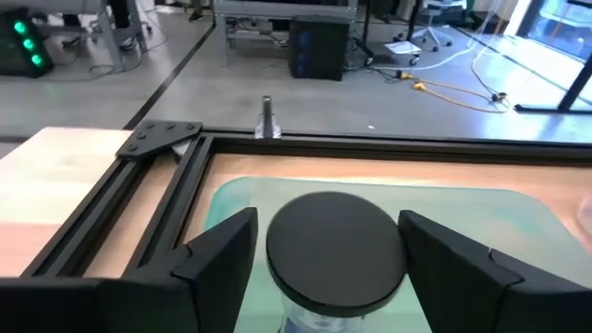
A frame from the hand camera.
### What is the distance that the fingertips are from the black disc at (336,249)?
0.6 inches

